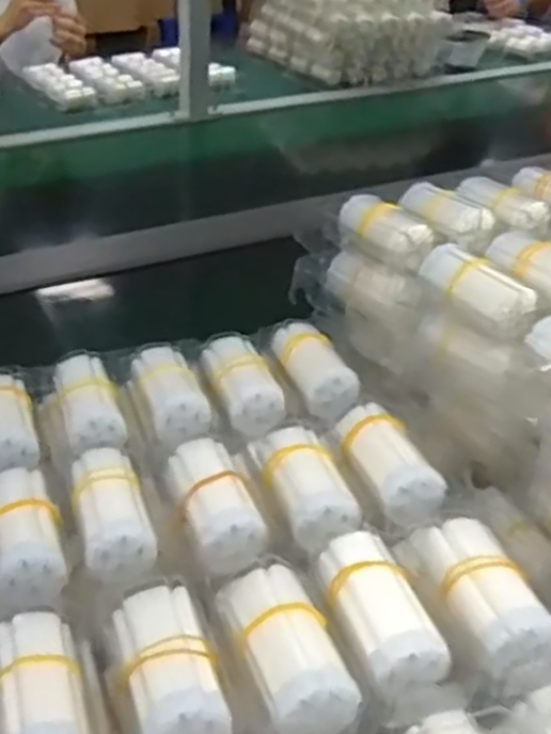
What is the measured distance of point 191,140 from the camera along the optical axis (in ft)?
4.34

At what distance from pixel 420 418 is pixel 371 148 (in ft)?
3.70

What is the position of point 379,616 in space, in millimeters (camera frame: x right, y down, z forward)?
(43, 105, 383)

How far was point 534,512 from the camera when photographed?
0.53m

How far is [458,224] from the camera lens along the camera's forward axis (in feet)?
1.90

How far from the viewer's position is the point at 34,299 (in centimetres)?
86.7

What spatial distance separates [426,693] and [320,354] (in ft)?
0.74

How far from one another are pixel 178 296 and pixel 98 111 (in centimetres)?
50.7

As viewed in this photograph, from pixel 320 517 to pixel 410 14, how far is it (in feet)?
4.16

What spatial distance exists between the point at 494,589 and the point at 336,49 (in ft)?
4.07

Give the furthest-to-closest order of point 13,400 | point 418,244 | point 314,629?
point 418,244 > point 13,400 > point 314,629

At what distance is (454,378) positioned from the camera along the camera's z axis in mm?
544

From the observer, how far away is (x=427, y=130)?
165.2 cm

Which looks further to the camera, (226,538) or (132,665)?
(226,538)

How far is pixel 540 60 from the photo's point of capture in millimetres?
1766

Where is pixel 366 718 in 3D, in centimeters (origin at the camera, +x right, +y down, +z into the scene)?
(3.5, 14.2, 36.8)

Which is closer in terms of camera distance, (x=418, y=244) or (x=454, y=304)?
(x=454, y=304)

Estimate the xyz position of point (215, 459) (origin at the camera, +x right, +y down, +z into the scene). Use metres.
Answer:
(-0.034, 0.049, 0.459)

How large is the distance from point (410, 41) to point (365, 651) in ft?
4.39

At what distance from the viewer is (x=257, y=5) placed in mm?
1635

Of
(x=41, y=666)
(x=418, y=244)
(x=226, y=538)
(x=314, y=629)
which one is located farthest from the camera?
(x=418, y=244)

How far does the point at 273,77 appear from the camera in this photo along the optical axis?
1.58 metres

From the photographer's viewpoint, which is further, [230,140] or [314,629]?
[230,140]
